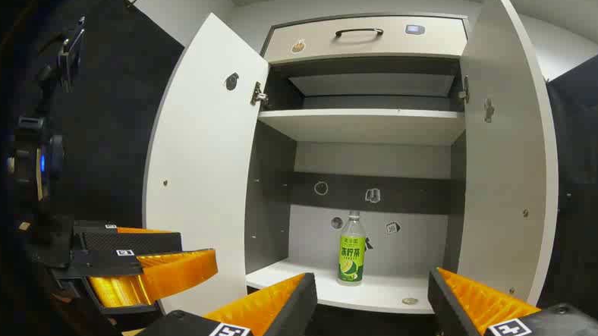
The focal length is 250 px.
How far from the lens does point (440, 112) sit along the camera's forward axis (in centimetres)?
41.9

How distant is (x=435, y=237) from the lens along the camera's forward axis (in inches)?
22.56

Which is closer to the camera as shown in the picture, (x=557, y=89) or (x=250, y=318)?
(x=250, y=318)

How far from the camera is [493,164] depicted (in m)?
0.249

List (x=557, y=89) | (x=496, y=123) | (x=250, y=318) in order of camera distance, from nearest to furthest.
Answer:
(x=250, y=318) < (x=496, y=123) < (x=557, y=89)

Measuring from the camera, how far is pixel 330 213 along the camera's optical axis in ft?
2.320

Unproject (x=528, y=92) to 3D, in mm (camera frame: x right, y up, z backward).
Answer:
(219, 88, -149)

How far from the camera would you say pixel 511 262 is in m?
0.165

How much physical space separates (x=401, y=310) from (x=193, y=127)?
544 millimetres

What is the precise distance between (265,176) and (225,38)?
0.389 meters

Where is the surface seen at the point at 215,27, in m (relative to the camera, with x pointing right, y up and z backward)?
(-0.189, 0.303, -0.390)

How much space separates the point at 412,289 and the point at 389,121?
17.94 inches

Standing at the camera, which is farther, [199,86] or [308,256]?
[308,256]

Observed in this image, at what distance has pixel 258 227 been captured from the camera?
1.977 feet

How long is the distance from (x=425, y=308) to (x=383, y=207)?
0.348 metres

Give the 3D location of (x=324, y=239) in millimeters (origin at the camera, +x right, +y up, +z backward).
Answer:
(68, -242, -702)

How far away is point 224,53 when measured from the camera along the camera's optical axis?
0.429m

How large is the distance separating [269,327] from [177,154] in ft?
1.171

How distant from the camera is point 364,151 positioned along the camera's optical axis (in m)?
0.697

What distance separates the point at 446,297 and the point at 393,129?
509mm

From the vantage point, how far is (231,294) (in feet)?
1.555

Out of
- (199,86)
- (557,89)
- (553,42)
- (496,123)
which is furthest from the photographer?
(553,42)

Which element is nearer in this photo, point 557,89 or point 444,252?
point 444,252
